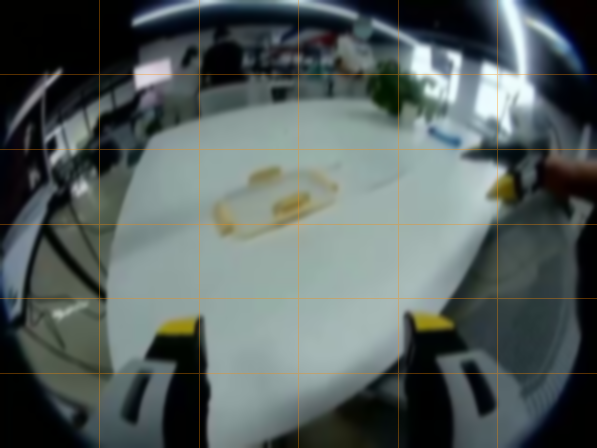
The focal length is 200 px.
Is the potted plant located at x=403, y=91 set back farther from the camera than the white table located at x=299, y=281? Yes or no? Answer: Yes
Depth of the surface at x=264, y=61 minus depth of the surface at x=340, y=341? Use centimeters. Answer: 309.2 cm
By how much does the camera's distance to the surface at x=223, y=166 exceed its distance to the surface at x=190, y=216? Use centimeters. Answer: 12.2 cm
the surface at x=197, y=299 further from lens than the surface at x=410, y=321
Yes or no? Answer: Yes
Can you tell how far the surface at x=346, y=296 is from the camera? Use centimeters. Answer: 20.4 cm
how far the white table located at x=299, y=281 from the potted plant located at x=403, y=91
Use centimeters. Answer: 85.0 cm
